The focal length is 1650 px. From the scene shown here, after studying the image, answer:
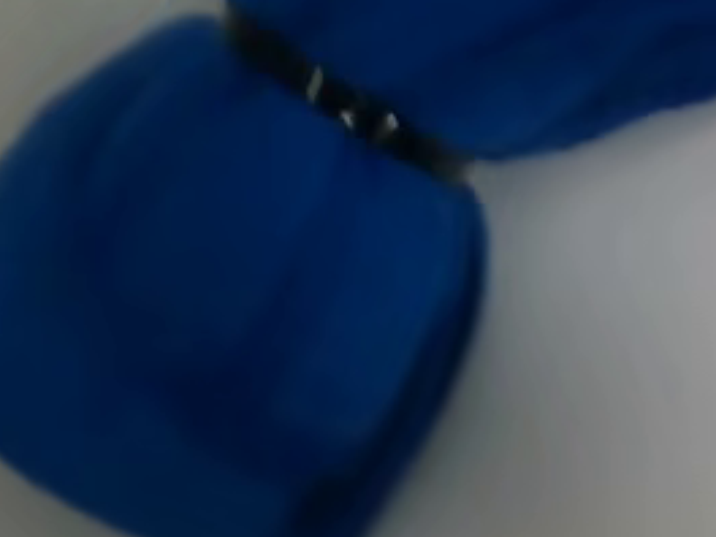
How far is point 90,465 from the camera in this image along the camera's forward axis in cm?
24.6

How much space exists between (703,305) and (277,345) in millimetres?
66

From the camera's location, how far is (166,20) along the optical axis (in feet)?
0.935

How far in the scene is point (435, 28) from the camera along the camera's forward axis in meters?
0.222

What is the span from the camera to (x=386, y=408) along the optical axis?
243 mm

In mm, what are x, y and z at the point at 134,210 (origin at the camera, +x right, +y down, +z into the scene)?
(-32, -8, 235)

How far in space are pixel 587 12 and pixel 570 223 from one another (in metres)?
0.048

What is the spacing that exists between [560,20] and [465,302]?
0.048 meters

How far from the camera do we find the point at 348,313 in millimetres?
234

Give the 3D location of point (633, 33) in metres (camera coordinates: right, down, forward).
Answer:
(0.036, -0.031, 0.224)

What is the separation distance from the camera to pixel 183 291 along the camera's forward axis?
0.764 feet

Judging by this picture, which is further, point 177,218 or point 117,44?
point 117,44

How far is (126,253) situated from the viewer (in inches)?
9.25

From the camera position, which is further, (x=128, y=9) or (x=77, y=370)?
(x=128, y=9)

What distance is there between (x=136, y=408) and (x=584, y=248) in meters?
0.074

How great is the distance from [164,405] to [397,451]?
3.9 centimetres

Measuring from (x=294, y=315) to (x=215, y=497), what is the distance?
0.109ft

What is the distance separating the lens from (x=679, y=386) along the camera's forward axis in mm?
256

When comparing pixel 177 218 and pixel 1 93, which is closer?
pixel 177 218

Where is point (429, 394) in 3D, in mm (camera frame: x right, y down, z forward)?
(11, 19, 253)

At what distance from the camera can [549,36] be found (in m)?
0.223
